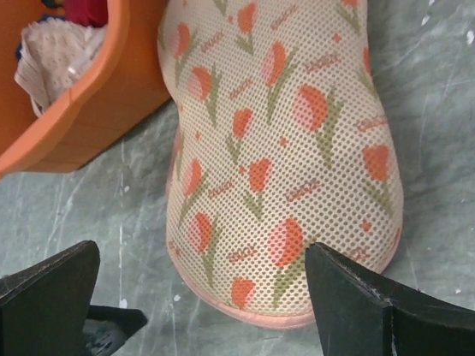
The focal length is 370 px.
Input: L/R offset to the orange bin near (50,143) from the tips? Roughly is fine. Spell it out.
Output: fifteen centimetres left
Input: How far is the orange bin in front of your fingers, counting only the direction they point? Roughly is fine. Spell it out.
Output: eighteen centimetres
